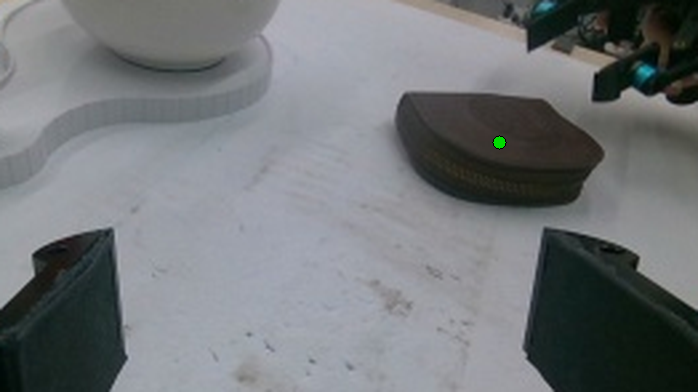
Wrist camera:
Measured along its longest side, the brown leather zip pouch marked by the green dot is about 112 millimetres.
